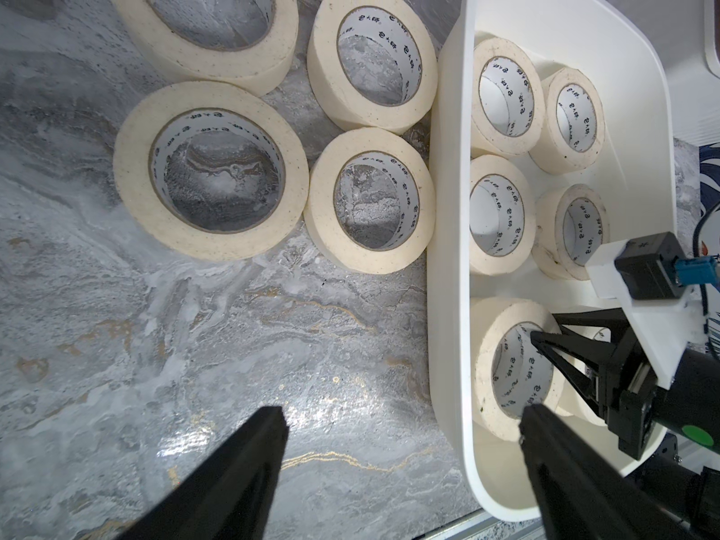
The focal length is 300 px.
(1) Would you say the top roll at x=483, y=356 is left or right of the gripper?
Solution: right
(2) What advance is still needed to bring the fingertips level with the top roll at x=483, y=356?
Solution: 5.3 inches
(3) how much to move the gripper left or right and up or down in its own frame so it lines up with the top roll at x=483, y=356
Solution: 2.7 inches right; 4.2 inches down
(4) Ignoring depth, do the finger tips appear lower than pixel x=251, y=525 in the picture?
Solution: no
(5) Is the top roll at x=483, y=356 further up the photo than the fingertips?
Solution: yes
